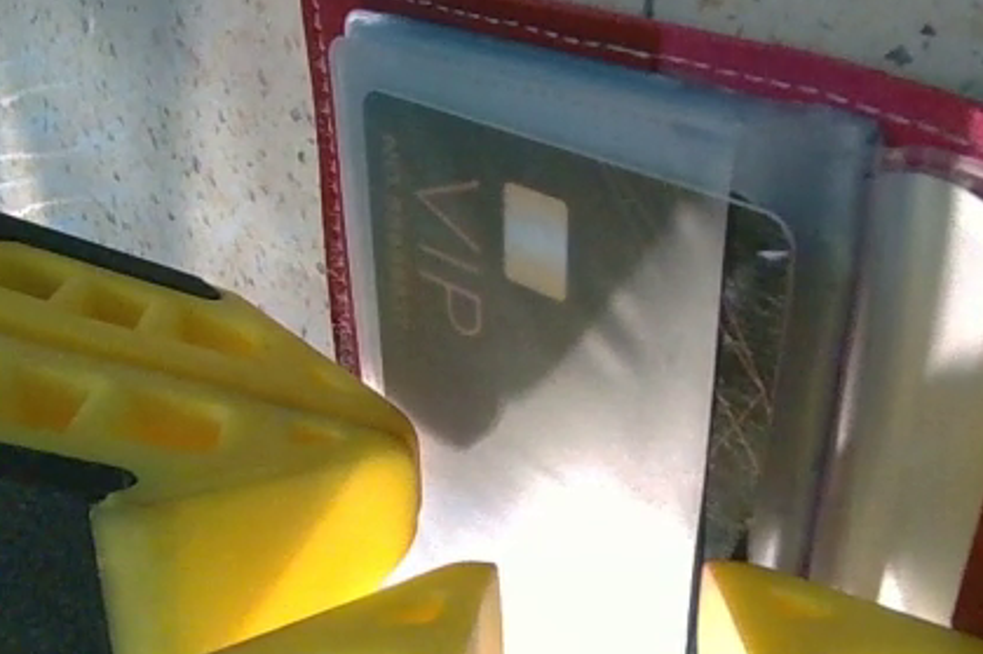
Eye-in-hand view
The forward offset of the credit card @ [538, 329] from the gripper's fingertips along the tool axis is 0.019 m.
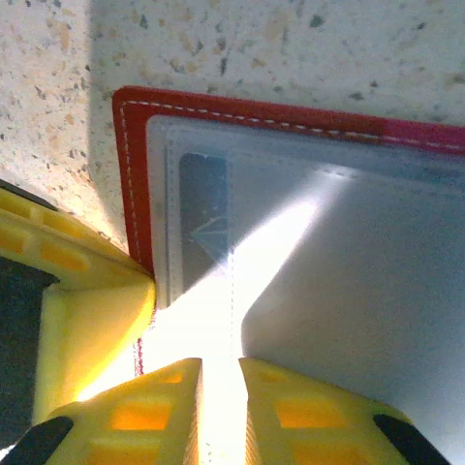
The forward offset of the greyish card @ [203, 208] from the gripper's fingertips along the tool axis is 0.010 m.
